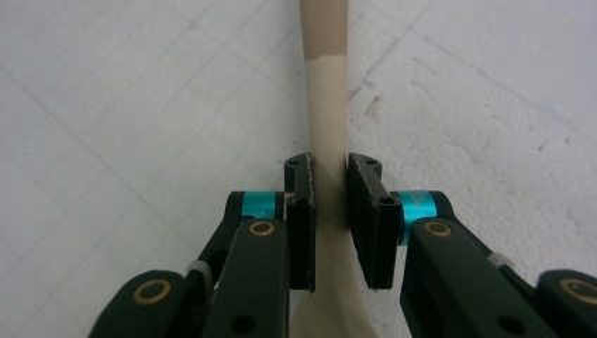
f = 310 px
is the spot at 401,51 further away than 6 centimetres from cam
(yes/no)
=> Yes
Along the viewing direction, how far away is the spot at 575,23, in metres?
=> ~0.128 metres
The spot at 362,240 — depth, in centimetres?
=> ~8.0 centimetres
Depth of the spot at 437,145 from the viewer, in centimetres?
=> ~12.0 centimetres
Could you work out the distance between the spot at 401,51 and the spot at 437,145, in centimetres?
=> ~4.4 centimetres
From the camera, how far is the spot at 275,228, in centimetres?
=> ~6.6 centimetres
